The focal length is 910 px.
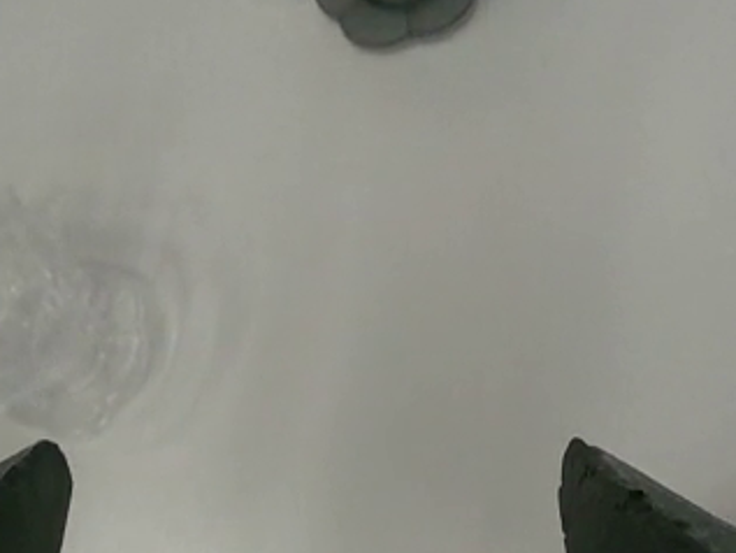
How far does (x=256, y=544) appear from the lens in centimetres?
42.2

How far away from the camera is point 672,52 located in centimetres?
44.2

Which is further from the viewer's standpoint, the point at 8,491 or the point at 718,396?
the point at 718,396

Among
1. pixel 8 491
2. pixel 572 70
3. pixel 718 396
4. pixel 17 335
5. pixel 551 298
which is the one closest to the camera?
pixel 8 491

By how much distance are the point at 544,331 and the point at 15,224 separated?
12.22 inches

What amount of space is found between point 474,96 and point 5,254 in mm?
280

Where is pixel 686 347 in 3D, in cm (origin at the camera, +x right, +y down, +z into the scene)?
(13.7, 3.1, 39.5)

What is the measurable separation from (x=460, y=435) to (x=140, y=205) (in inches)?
8.75

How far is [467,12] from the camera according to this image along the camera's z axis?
0.482 meters

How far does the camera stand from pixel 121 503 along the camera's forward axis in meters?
0.450

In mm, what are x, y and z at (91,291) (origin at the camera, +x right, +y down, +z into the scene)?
(-152, 9, 496)

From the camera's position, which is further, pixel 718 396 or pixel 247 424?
pixel 247 424

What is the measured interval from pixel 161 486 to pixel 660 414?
0.240 meters

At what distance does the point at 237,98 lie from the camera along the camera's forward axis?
1.668 feet

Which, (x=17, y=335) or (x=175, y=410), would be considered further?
(x=17, y=335)

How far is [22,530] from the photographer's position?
12.0 centimetres

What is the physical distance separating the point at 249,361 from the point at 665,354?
0.646 feet

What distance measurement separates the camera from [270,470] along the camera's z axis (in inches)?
17.02

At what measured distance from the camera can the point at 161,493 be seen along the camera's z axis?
445 mm

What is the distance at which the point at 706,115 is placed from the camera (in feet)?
1.401

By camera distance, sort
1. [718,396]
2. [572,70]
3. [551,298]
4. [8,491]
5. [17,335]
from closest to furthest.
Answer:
[8,491], [718,396], [551,298], [572,70], [17,335]

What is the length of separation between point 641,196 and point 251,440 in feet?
0.710

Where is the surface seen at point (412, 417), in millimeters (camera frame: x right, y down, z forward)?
(20, 65, 420)
